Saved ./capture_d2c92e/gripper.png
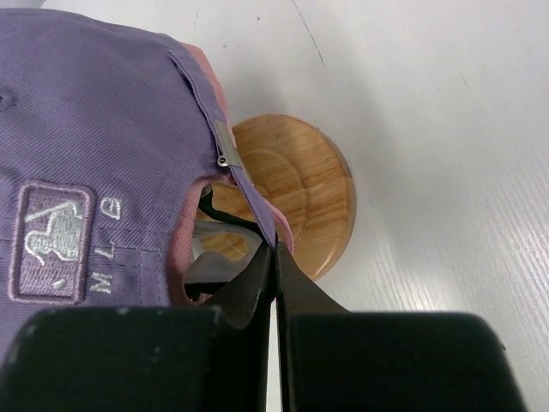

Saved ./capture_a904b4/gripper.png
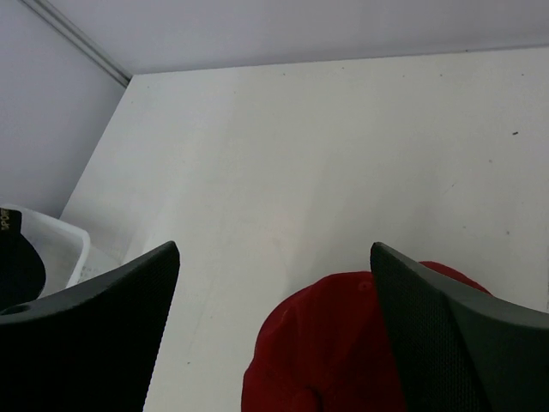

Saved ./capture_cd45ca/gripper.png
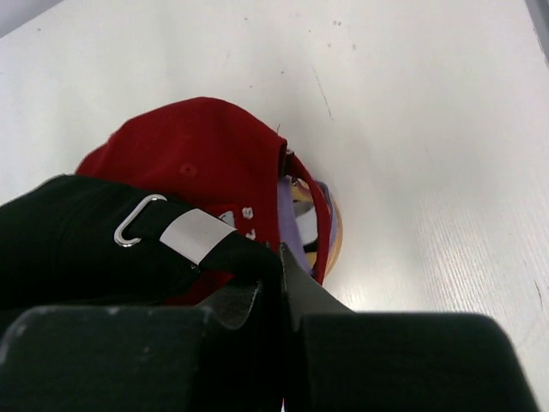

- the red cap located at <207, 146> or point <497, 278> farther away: point <497, 278>
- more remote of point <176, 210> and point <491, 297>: point <491, 297>
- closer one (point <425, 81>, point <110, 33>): point <425, 81>
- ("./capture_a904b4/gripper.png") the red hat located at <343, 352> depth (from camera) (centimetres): 16.5
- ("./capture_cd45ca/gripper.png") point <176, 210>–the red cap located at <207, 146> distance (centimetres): 6.8
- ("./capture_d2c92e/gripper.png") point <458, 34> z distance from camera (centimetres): 22.9
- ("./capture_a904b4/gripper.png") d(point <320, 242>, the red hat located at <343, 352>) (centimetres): 29.8
